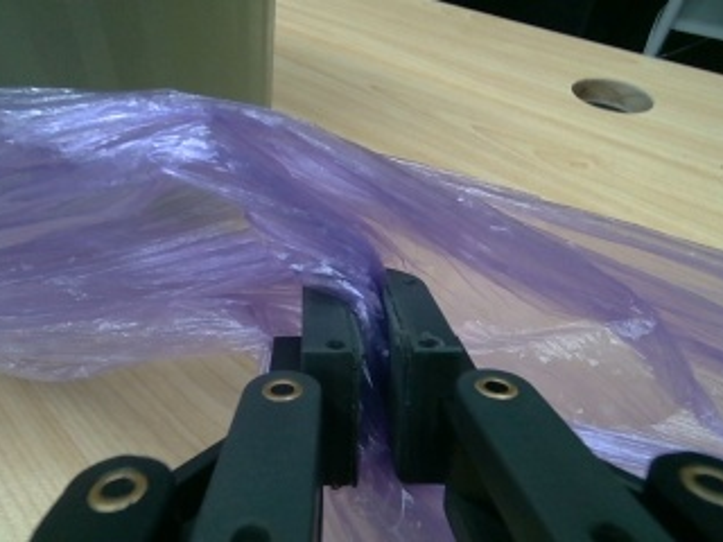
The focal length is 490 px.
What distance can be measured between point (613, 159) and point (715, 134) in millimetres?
78

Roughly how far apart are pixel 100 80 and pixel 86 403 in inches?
4.68

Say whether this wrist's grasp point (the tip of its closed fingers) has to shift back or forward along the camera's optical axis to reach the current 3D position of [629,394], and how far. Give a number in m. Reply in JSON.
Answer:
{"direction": "forward", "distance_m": 0.056}

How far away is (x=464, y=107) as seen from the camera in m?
0.310

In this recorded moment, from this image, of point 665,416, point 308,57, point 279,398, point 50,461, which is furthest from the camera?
point 308,57

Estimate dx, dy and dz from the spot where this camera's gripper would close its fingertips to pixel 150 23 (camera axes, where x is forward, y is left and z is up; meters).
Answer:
(0.062, 0.077, 0.098)

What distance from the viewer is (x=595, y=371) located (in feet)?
0.564

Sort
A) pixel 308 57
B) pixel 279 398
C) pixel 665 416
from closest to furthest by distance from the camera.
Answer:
pixel 279 398 → pixel 665 416 → pixel 308 57

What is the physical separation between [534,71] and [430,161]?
5.78 inches

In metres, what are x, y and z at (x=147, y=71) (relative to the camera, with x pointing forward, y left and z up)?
(0.186, 0.084, 0.079)

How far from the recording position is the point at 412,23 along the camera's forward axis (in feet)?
1.338

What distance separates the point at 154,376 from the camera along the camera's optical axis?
0.159 meters

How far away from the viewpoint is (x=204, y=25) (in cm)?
18.8

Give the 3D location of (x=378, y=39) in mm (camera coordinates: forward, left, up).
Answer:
(381, -12, 179)

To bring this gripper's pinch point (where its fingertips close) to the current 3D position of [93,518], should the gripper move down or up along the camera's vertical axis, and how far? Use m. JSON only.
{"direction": "down", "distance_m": 0.019}

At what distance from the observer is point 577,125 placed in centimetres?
30.3

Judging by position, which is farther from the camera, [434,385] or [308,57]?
[308,57]

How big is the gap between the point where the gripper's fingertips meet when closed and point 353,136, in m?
0.185

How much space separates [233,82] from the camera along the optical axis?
0.216 m

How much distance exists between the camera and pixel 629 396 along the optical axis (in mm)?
168

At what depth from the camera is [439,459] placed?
0.259 feet

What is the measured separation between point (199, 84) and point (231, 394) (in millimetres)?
131

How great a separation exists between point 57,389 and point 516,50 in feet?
1.220

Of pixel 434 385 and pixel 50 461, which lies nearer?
pixel 434 385

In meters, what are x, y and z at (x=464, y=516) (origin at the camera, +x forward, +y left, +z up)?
(0.072, -0.015, -0.035)

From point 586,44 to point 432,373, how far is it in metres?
0.408

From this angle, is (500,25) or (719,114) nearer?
(719,114)
